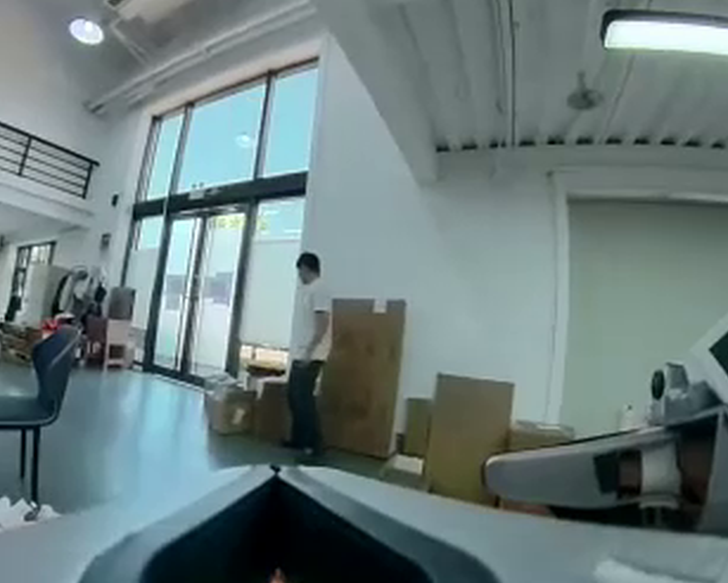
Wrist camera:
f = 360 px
- the point at (100, 27) compared to the point at (368, 363), nearer: point at (368, 363)
- real distance the point at (100, 27) to the point at (404, 171) (centimeters): 504
- distance from camera to the point at (404, 171) (centimeters): 322
- depth to the point at (409, 107) (centimeters): 218
- the point at (84, 427) camera distance (centimeters): 199
- the point at (69, 273) depth (centimeters): 403
- measured depth of the point at (264, 29) (centimeters): 370
